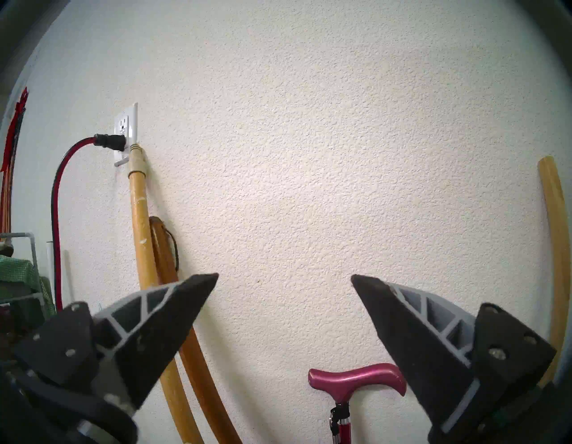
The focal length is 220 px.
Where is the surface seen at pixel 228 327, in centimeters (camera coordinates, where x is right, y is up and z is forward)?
(-8.3, -15.8, 31.1)

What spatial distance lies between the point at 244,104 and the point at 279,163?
0.107m

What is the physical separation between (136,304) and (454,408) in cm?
10.9

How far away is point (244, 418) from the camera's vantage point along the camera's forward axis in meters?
0.304

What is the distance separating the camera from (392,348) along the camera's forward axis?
8.0cm

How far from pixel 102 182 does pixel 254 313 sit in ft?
1.365

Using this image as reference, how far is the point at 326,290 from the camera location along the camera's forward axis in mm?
269

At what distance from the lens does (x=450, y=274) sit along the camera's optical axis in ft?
0.743

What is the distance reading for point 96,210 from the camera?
0.413m

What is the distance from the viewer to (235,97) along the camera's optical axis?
0.309 m

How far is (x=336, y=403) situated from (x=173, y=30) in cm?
67.4

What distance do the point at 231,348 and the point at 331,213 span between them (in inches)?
9.69

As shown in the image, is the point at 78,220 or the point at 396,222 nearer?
the point at 396,222

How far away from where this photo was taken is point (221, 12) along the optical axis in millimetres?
319

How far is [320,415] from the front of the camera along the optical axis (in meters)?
0.268

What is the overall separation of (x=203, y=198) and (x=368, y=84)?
275mm

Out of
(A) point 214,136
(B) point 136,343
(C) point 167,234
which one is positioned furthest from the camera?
(C) point 167,234

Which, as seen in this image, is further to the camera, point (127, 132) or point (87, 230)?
point (87, 230)

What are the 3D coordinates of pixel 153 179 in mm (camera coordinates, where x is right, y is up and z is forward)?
(-225, 71, 356)

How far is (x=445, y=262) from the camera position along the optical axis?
9.00 inches

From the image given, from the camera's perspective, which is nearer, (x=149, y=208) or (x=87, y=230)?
(x=149, y=208)

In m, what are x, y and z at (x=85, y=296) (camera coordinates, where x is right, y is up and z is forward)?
(-0.475, -0.182, 0.435)

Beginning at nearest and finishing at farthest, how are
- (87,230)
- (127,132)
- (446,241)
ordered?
(446,241) → (127,132) → (87,230)
